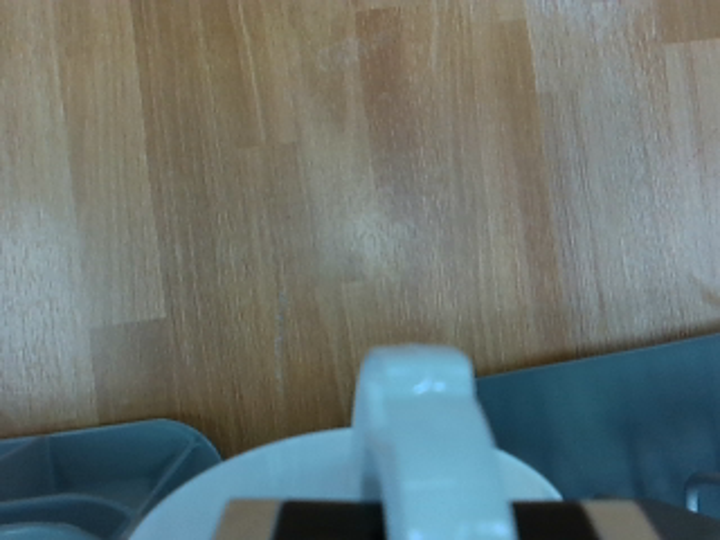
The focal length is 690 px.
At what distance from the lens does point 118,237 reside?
250 mm

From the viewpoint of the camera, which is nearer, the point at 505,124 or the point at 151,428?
the point at 151,428

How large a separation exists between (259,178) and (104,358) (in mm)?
85

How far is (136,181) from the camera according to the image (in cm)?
25.1

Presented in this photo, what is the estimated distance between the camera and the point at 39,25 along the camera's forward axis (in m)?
0.250

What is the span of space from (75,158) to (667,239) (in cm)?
22.4

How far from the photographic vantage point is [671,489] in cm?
24.3

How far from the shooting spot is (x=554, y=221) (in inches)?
10.43

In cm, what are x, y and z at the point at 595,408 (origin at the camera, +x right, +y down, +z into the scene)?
(7.9, 4.9, 24.4)

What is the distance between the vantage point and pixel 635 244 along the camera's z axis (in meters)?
0.267

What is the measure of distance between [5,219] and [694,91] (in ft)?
0.864

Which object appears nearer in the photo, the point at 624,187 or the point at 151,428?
the point at 151,428

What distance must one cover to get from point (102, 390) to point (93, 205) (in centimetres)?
6.6

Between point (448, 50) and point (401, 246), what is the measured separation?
77 mm

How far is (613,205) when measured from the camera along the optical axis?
0.877 ft

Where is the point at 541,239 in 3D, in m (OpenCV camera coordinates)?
(0.065, -0.011, 0.264)

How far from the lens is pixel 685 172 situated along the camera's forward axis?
27.0cm

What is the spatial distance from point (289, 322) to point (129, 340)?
0.188 ft

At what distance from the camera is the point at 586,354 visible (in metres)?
0.263

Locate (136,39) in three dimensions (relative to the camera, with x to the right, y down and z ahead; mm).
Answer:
(-86, -84, 253)
